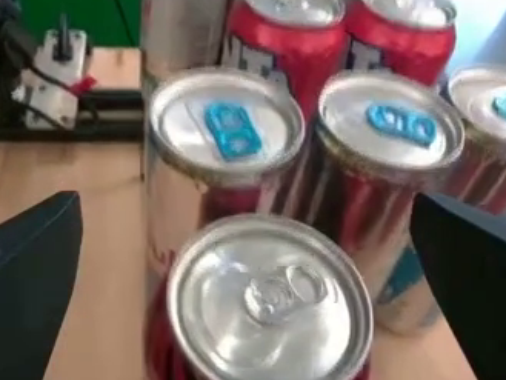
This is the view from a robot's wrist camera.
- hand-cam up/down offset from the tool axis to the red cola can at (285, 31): 1.4cm up.
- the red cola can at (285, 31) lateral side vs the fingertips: Right.
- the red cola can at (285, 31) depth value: 24.6cm.
